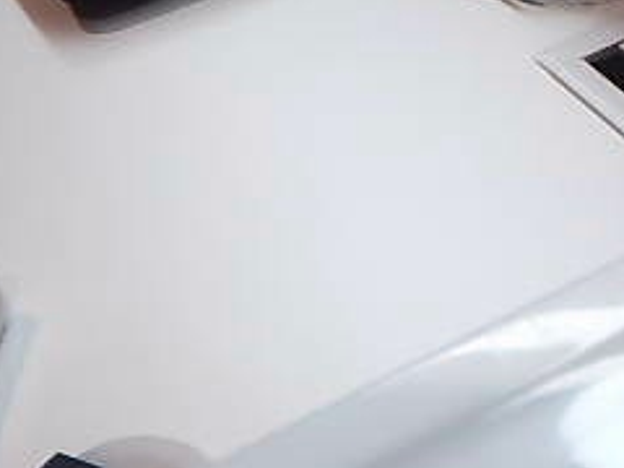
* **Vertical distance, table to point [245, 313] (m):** 0.00
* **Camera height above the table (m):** 0.27
